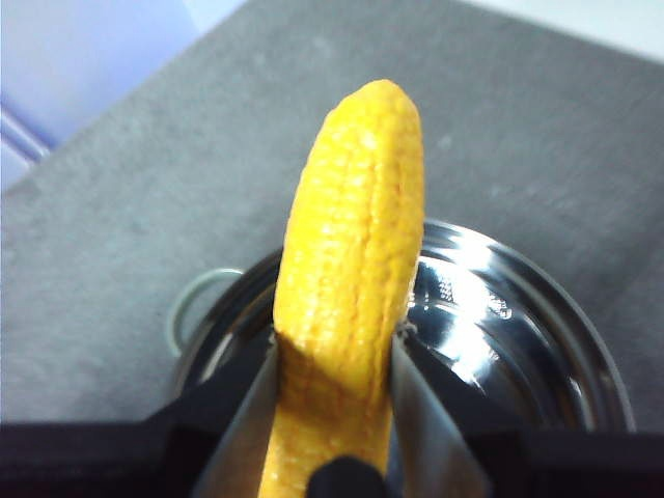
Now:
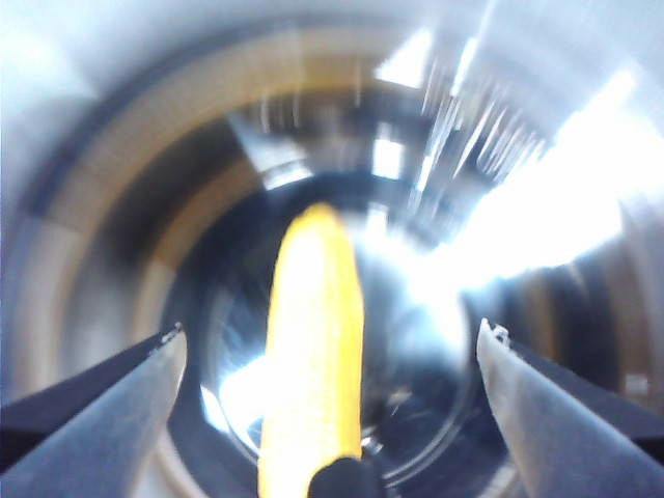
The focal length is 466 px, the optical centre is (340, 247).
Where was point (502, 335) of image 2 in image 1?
moved
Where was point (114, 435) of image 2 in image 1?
on the gripper
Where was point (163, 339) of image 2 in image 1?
on the gripper
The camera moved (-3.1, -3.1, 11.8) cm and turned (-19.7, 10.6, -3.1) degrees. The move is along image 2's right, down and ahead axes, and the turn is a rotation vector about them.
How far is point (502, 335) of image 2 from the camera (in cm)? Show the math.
Same point in image 1: it moved, so can't triangulate
Estimated depth ~ 12.2 cm
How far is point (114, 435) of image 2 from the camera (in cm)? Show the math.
Same point in image 1: it moves with the camera, so can't triangulate
Estimated depth ~ 8.6 cm
